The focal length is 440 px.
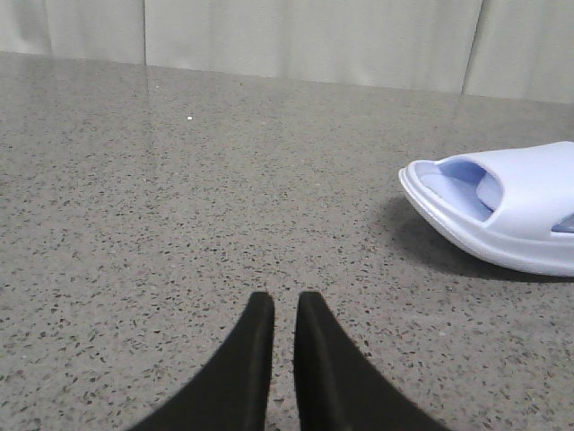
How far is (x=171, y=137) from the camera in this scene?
0.385 m

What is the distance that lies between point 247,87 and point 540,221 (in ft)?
1.276

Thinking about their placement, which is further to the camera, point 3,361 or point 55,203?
point 55,203

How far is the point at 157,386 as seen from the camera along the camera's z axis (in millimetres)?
172

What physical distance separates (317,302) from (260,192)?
0.699ft

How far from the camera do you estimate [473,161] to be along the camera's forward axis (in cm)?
27.6

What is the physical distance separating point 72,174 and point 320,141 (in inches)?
8.32

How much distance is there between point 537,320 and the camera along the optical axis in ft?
0.745

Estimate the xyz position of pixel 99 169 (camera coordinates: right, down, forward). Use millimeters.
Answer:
(-136, -21, 322)

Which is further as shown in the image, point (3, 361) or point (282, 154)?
point (282, 154)

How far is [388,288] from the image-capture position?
0.776 feet

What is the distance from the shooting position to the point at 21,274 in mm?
219

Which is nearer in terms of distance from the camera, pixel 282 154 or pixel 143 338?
pixel 143 338

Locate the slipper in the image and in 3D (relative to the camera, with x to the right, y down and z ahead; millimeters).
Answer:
(520,206), at (123, 5, 236)

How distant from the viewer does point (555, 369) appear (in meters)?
0.200

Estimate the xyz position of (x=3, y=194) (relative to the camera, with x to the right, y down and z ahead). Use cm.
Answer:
(-17.9, -0.2, 28.1)

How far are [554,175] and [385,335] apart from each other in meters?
0.138

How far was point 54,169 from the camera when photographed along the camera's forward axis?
0.316 metres
